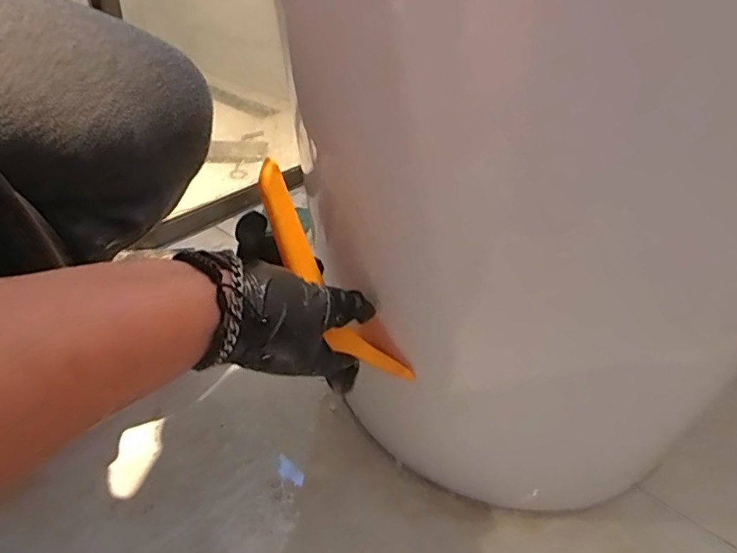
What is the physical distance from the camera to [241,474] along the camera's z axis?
0.450 metres

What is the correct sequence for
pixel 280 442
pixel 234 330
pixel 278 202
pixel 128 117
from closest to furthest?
pixel 234 330
pixel 278 202
pixel 128 117
pixel 280 442

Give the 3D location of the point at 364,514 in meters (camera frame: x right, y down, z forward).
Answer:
(-0.004, 0.194, 0.428)

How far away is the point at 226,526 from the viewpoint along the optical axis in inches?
16.43

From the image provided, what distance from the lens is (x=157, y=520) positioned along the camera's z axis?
0.413m

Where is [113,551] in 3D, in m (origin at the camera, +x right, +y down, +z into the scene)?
(-0.196, 0.212, 0.387)

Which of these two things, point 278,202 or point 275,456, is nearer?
point 278,202

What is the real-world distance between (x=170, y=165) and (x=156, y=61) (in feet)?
0.256

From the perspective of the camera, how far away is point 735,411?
55.4 centimetres

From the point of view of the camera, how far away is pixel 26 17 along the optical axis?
13.34 inches

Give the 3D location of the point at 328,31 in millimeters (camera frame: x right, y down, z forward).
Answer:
(-22, -132, 282)

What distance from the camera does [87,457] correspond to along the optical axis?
0.432 meters

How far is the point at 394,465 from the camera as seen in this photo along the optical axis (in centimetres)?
46.2

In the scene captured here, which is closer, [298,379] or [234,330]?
[234,330]

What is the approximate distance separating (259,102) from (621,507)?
1.192 metres

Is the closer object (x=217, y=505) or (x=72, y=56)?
(x=72, y=56)

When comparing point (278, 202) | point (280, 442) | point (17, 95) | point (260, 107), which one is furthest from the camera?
point (260, 107)

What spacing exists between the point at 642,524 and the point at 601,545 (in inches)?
1.68

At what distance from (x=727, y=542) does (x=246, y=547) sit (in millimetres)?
377

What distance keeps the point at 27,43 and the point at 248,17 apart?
3.541 feet

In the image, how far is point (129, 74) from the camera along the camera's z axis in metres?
0.367

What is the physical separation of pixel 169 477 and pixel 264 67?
1136 mm

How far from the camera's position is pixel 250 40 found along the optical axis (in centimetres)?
130.8
